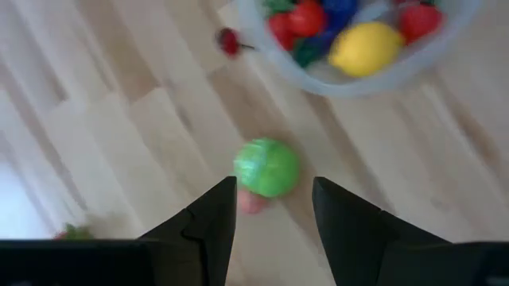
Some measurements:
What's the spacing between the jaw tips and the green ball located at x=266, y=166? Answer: Roughly 9.6cm
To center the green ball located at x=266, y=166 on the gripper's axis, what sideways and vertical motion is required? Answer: Left by 0.2cm, down by 3.1cm
